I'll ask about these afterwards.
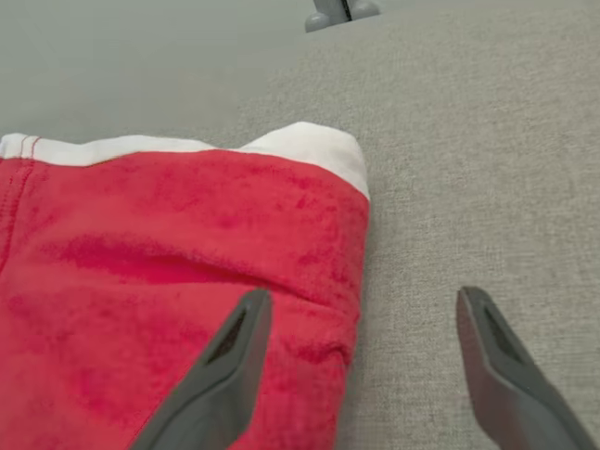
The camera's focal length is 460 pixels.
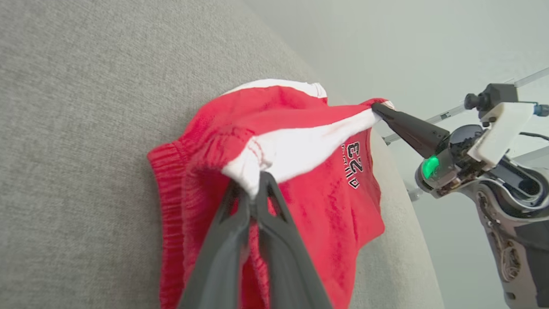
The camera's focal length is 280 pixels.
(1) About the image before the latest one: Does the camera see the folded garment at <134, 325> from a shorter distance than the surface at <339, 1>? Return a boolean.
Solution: true
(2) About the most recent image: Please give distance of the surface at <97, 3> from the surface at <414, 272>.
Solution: 543 mm
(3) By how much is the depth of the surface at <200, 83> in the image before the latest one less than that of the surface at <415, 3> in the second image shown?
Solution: 386 mm
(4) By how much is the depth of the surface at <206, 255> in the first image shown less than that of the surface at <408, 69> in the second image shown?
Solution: 802 mm
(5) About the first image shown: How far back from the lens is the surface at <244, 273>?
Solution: 157 mm
